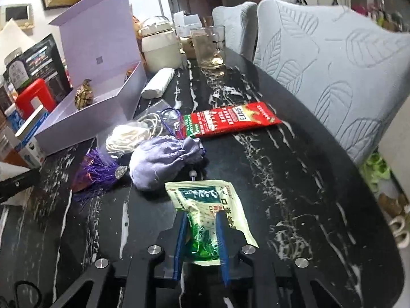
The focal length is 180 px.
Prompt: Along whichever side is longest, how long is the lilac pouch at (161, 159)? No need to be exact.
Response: 71 millimetres

